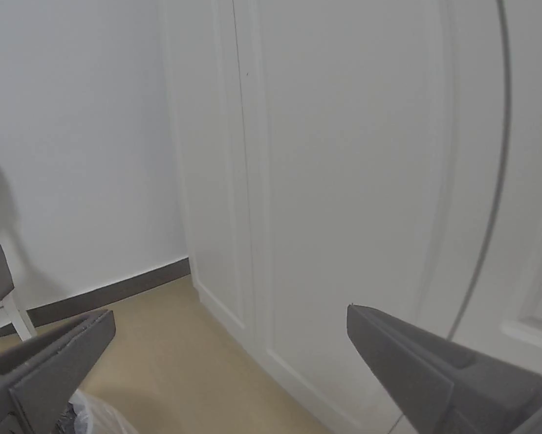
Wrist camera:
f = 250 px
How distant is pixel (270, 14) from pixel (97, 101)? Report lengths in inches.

29.0 inches

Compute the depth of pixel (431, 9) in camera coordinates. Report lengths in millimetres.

181 millimetres

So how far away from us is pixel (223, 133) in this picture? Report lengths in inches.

20.3 inches

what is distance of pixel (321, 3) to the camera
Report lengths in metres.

0.259 metres

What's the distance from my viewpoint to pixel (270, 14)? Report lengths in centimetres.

32.0 centimetres

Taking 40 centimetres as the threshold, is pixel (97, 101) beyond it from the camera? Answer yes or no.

Yes

